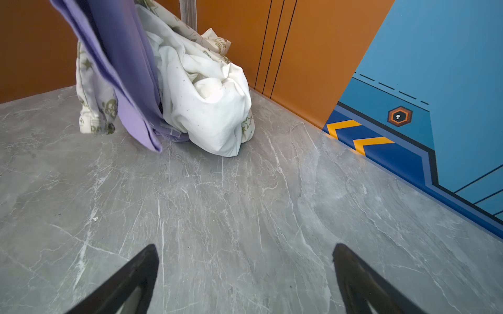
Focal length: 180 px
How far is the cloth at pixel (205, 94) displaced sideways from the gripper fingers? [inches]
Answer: Left: 2.5 in
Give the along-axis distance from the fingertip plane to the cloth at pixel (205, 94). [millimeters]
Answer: 237 mm
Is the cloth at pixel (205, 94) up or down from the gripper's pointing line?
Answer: Up
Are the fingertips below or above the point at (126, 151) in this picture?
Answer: Below
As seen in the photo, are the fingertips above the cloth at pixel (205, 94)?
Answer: No
